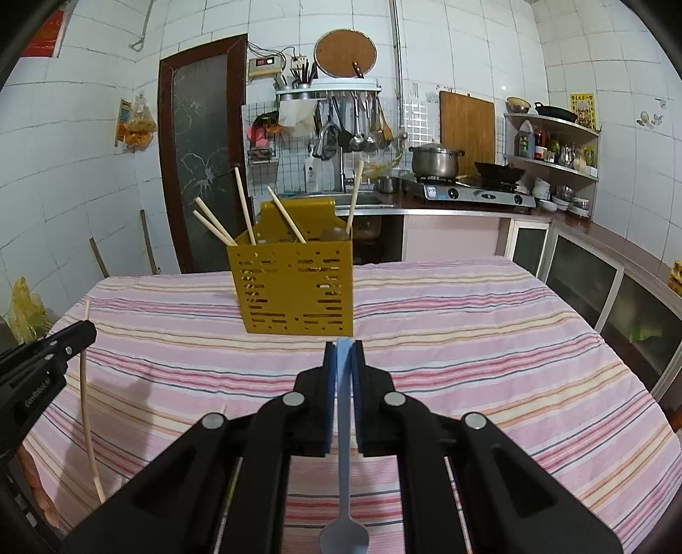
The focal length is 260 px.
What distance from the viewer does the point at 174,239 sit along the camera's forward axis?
5.250ft

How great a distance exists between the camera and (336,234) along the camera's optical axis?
0.30 meters

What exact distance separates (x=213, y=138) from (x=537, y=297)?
1761mm

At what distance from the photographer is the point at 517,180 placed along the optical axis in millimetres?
1152

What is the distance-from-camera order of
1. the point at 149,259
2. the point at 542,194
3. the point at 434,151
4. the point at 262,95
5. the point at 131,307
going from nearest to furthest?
the point at 131,307, the point at 434,151, the point at 262,95, the point at 542,194, the point at 149,259

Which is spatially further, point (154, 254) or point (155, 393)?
point (154, 254)

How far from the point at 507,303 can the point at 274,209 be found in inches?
15.54

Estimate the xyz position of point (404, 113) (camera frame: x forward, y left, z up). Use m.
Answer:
(1.319, -0.374, 0.998)

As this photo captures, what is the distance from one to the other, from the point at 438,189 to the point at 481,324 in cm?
91.4

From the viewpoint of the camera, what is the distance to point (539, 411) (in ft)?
0.62

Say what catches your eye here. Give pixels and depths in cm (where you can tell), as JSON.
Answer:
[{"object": "blue spoon", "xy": [343, 426]}, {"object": "gold utensil holder", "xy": [294, 289], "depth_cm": 31.7}, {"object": "striped tablecloth", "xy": [469, 341], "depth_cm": 30.9}]

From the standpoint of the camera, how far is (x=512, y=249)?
1.17 m

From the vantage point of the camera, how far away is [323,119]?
4.253 ft

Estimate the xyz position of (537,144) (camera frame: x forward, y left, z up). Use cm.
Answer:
(125.3, -134.5, 93.1)

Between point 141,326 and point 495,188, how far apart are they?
1.55 m

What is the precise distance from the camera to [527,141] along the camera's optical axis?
1.26 meters

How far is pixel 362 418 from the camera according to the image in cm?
7.0

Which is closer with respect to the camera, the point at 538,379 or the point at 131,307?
the point at 538,379
